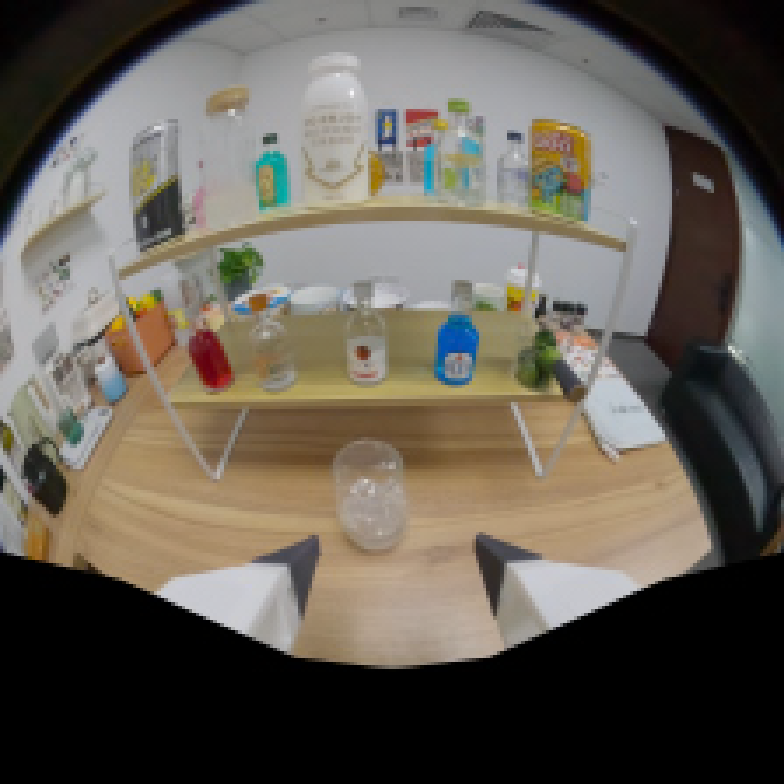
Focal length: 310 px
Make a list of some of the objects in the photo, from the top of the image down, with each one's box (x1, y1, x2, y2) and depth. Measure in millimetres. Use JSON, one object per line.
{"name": "clear glass bottle", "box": [441, 98, 483, 206], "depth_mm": 161}
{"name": "clear glass bottle", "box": [497, 130, 528, 206], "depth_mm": 240}
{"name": "clear glass bottle", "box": [256, 133, 290, 210], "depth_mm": 242}
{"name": "two-tier wooden shelf rack", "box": [108, 196, 637, 480], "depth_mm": 303}
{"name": "clear glass bottle", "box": [346, 280, 388, 385], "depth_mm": 261}
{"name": "blue glass bottle", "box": [434, 280, 480, 385], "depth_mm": 264}
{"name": "clear glass bottle", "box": [248, 294, 298, 392], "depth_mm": 270}
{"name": "clear glass bottle", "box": [511, 312, 539, 388], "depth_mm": 282}
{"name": "red liquid bottle", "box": [189, 322, 234, 392], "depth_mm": 266}
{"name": "clear glass cup", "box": [332, 441, 406, 550], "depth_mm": 308}

